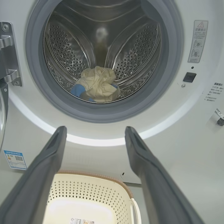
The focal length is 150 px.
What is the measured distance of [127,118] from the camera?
42.8 cm

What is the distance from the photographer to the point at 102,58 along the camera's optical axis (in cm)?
66.6

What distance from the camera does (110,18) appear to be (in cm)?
58.5

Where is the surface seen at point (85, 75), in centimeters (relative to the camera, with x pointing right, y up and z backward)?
(-9.6, 12.9, -53.7)

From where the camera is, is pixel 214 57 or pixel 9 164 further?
pixel 9 164

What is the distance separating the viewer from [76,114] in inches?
16.36

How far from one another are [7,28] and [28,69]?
0.09 meters

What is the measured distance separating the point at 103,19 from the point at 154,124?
0.45 metres

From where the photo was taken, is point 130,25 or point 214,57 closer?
point 214,57

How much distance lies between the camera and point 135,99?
0.42 metres

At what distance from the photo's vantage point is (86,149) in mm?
480

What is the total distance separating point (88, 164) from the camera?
53.0 centimetres

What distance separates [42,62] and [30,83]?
61mm

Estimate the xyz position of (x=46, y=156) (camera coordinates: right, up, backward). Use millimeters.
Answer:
(-36, -25, -81)

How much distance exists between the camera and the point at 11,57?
0.30m

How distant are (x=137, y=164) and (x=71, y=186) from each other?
1.642 ft

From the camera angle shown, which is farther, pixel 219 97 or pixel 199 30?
pixel 219 97
